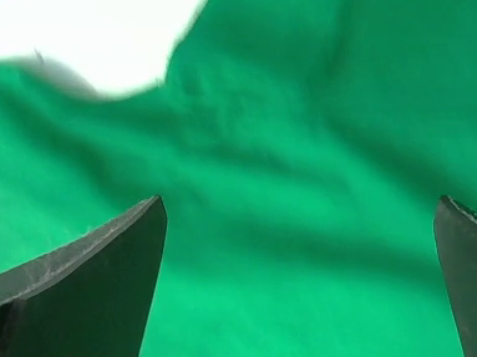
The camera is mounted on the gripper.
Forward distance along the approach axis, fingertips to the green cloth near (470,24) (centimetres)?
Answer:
Around 4.6 centimetres to go.
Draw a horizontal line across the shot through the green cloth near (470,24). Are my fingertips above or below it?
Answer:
In the shot, the fingertips are below the green cloth near (470,24).
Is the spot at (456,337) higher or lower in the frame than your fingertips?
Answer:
In the frame, the spot at (456,337) appears lower than the fingertips.
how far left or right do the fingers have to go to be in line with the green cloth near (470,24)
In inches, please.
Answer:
About 2.1 inches to the right.
